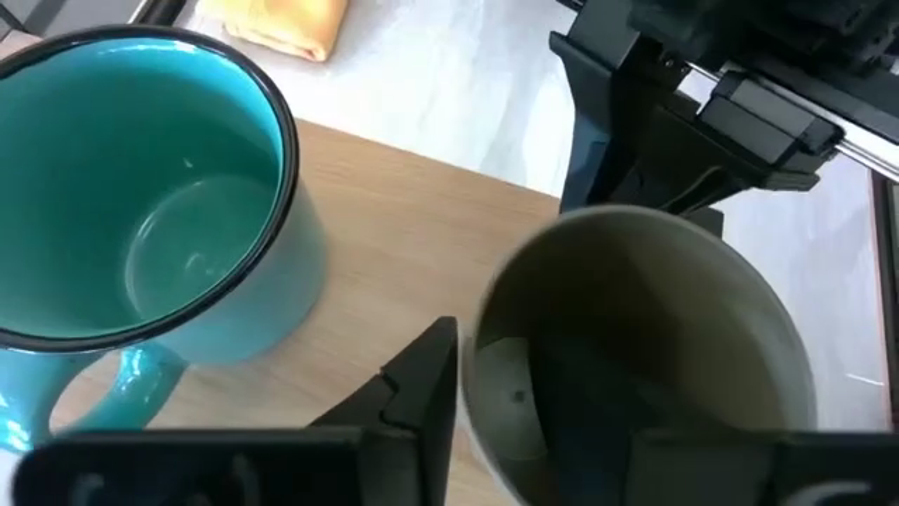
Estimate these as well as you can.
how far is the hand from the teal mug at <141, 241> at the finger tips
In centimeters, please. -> 19.4
